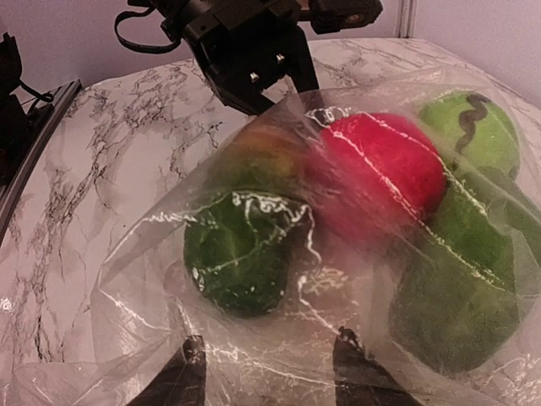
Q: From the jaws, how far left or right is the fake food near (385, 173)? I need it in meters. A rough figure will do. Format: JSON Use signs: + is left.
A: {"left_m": -0.05}
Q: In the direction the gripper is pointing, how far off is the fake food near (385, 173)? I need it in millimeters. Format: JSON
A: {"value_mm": 49}
